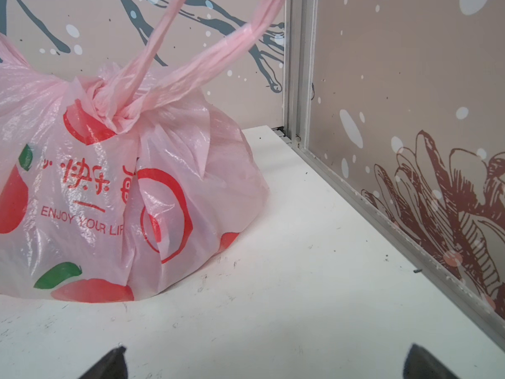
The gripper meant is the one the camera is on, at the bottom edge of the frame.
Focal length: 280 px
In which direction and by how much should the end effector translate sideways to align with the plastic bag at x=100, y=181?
Left by 10 cm.
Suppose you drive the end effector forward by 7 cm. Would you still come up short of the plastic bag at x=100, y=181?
Yes.
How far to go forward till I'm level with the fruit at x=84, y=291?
9 cm.
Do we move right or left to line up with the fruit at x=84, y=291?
Left.
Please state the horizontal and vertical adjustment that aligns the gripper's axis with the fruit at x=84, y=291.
Left by 13 cm; down by 5 cm.
